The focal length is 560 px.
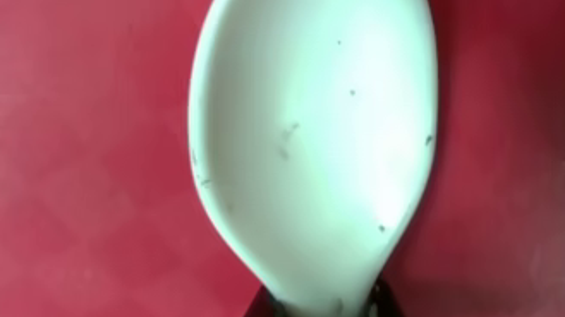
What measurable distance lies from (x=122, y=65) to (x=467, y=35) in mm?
50

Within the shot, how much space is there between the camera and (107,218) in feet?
0.32

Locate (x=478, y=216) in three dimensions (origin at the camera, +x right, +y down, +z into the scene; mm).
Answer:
(33, 10, 91)

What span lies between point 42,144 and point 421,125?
0.06 meters

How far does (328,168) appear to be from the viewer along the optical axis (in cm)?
8.1

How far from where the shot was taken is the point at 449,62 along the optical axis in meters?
0.08

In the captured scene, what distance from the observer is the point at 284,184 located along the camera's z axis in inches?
3.22

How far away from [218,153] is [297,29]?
20 millimetres

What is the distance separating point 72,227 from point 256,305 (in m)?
0.04

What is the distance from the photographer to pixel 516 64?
0.255 feet

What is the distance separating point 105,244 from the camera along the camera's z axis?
99mm

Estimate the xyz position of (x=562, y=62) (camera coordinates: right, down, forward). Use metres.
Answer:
(0.041, -0.014, 0.077)

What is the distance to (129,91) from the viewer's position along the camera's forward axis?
0.09 meters

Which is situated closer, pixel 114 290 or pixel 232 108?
pixel 232 108

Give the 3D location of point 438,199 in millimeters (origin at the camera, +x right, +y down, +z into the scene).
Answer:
(26, 7, 90)

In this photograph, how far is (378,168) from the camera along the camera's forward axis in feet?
0.27

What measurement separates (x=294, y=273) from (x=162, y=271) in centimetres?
2.8

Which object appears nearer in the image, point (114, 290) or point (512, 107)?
point (512, 107)

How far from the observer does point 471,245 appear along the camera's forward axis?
0.309 feet

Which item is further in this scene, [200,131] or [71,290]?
[71,290]

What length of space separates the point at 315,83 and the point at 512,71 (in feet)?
0.10
